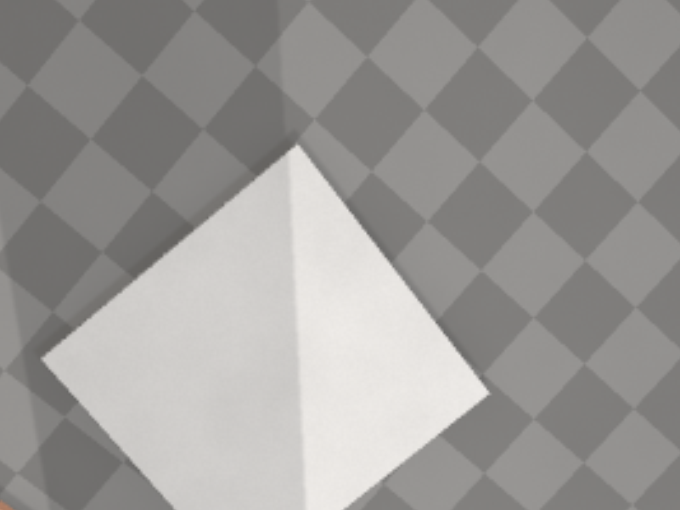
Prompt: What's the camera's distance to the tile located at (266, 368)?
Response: 8.7 inches

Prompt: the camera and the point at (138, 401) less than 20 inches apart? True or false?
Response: True

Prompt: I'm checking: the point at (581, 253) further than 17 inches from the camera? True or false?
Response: False

